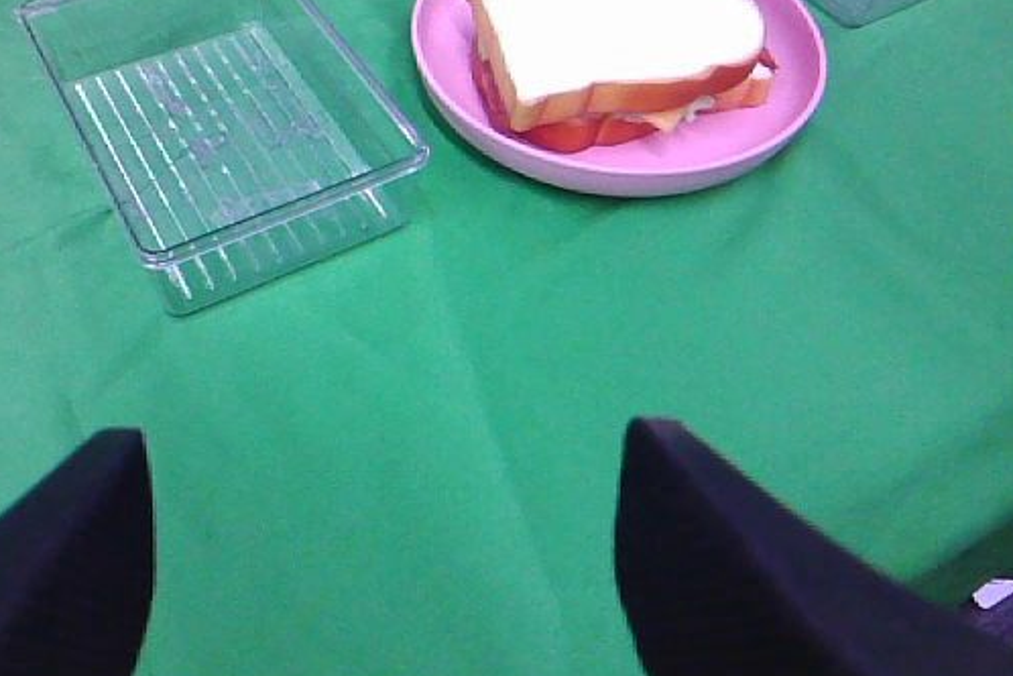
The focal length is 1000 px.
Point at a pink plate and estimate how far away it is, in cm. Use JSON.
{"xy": [717, 147], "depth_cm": 50.2}
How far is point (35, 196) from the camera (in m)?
0.484
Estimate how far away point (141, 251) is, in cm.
40.2
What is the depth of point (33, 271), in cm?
45.4
